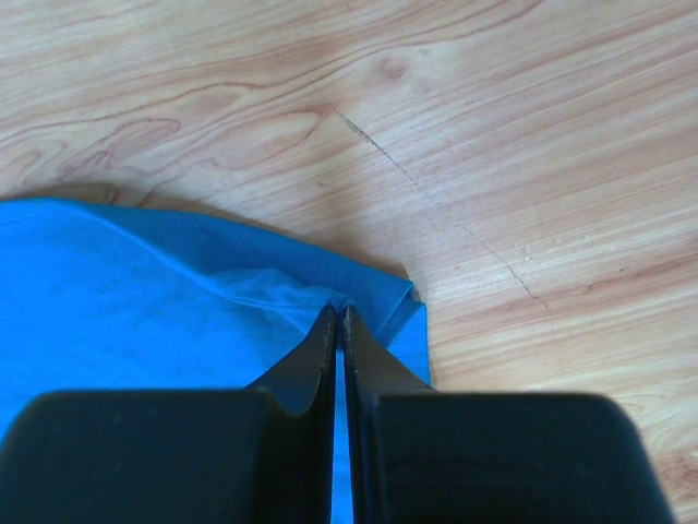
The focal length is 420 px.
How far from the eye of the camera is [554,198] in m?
0.170

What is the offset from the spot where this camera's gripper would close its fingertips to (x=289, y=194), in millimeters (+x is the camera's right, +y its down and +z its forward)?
(-20, -46, 17)

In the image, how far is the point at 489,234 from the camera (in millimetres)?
175

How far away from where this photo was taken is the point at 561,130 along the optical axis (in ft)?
0.523

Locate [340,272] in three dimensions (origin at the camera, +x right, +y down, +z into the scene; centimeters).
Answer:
(-0.1, 0.5, 17.6)

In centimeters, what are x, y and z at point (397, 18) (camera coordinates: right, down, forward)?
(1.8, -8.3, 14.3)

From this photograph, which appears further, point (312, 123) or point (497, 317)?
point (497, 317)

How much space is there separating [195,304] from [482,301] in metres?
0.126

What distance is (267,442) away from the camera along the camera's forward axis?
3.3 centimetres

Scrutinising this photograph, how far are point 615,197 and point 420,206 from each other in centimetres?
8.0

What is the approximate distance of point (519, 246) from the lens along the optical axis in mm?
178

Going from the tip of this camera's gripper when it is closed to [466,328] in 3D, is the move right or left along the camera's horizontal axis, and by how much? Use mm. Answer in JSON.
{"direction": "right", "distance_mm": 57}

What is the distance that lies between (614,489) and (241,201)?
15.4 centimetres

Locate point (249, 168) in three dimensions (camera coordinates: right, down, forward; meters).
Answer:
(-0.036, -0.035, 0.162)

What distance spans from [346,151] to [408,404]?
0.137 meters

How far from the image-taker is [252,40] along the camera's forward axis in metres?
0.145

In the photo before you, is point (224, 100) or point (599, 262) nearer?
point (224, 100)

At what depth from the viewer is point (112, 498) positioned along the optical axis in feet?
0.098

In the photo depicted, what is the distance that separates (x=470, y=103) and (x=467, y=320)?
3.66 inches

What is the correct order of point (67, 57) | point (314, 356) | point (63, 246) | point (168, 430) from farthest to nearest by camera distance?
point (63, 246) > point (67, 57) > point (314, 356) > point (168, 430)

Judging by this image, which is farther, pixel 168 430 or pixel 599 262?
pixel 599 262

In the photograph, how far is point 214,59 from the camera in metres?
0.147

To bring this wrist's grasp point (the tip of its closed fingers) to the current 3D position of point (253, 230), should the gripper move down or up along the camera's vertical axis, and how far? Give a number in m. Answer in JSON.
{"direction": "up", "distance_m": 0.032}

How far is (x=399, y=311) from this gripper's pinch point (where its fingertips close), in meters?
0.041

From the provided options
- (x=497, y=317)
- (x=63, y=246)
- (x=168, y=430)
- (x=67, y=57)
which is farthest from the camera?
(x=497, y=317)

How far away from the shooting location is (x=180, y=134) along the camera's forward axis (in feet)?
0.512
